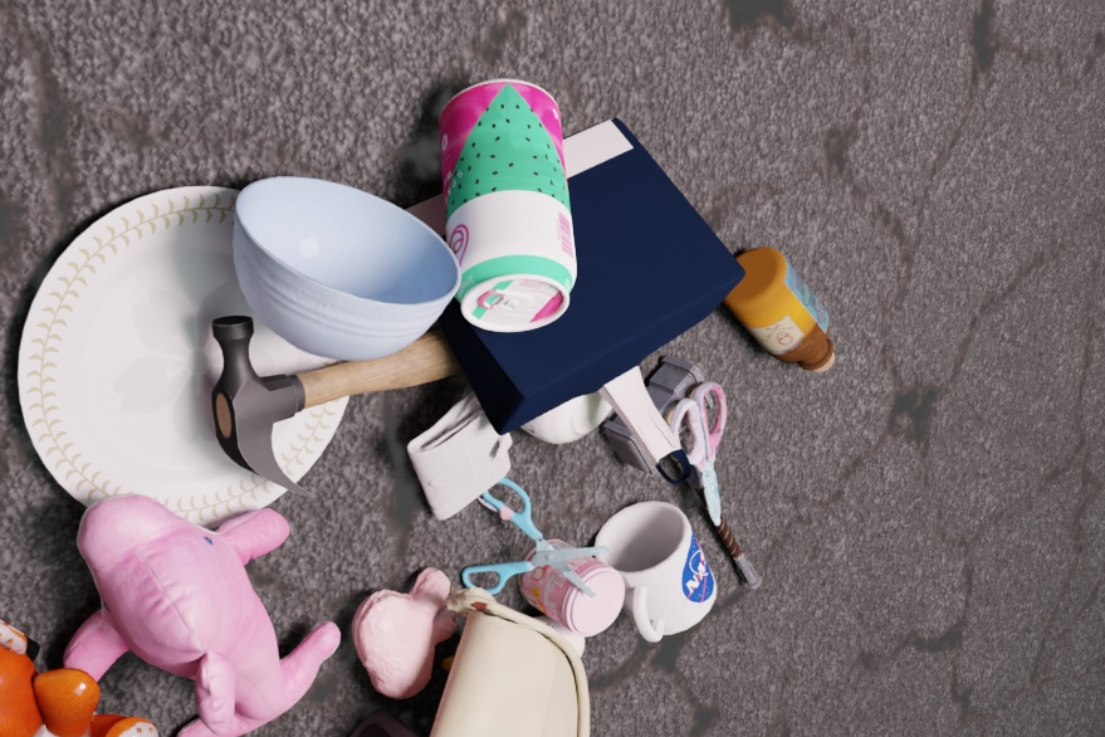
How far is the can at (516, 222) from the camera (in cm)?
81.4
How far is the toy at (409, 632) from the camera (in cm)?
96.3
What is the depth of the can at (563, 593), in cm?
103.8
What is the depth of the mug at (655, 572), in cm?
107.6
